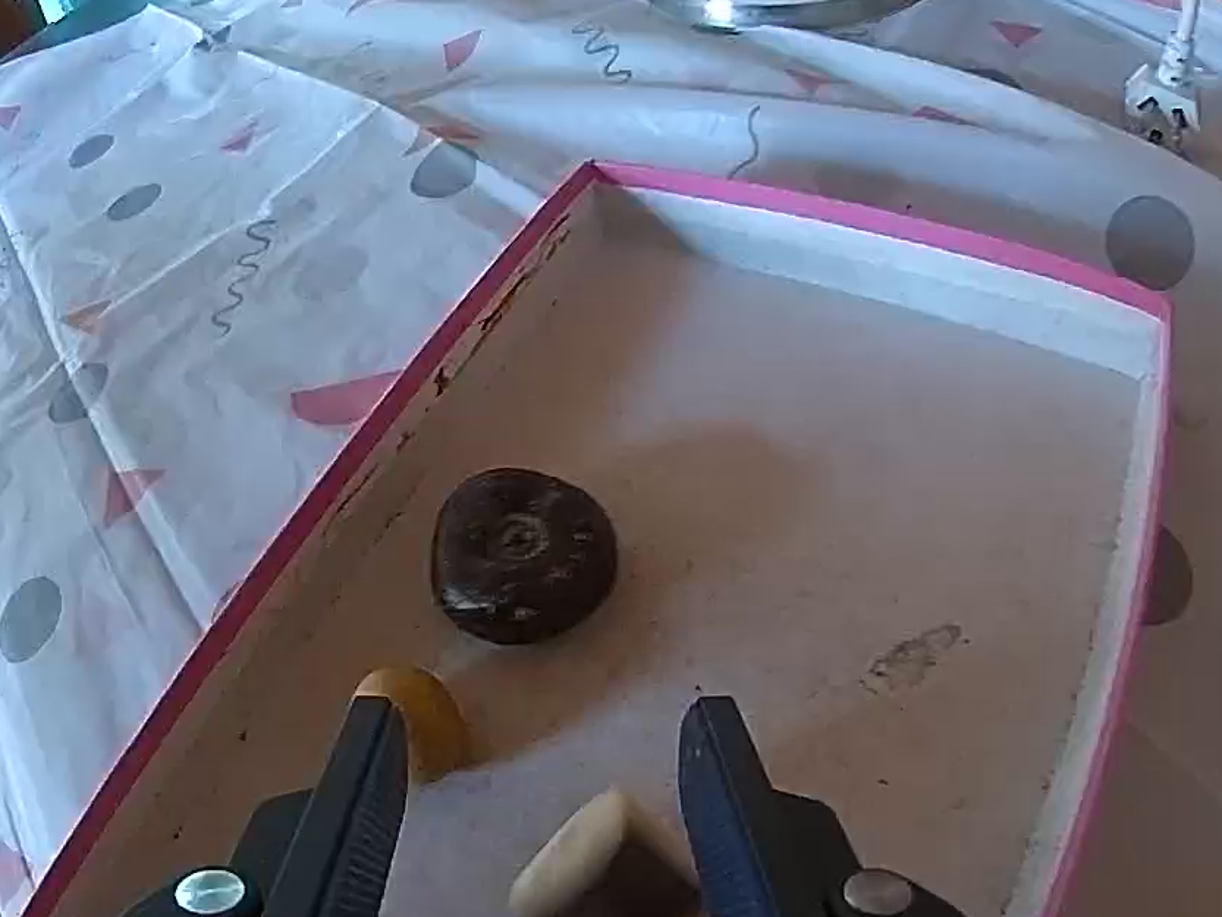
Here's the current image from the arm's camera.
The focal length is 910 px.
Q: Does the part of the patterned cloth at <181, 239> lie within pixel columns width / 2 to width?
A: no
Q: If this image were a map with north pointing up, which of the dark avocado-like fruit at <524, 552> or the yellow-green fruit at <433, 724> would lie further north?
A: the dark avocado-like fruit
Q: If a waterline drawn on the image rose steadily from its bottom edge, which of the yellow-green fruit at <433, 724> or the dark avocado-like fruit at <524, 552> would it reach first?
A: the yellow-green fruit
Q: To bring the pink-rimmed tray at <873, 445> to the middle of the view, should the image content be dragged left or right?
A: left
